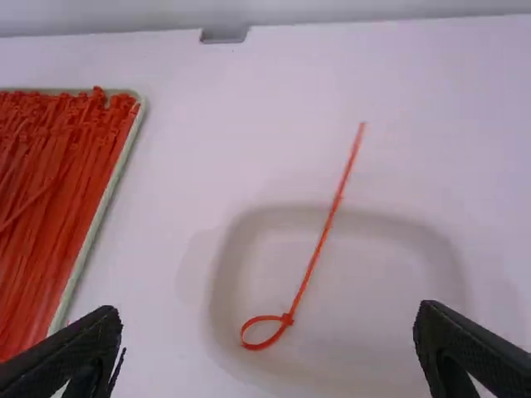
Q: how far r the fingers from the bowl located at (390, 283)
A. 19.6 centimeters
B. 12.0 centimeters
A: A
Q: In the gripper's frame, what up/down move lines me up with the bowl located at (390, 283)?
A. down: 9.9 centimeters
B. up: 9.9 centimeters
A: A
